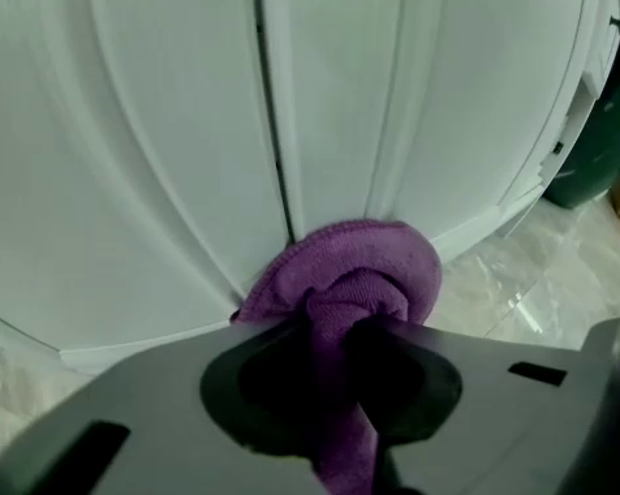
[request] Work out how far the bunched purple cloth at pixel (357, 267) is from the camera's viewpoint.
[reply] 9.3cm
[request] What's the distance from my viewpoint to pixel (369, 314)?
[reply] 9.2cm
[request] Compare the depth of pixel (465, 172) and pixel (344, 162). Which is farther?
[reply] Pixel (465, 172)
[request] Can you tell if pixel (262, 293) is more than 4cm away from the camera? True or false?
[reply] True
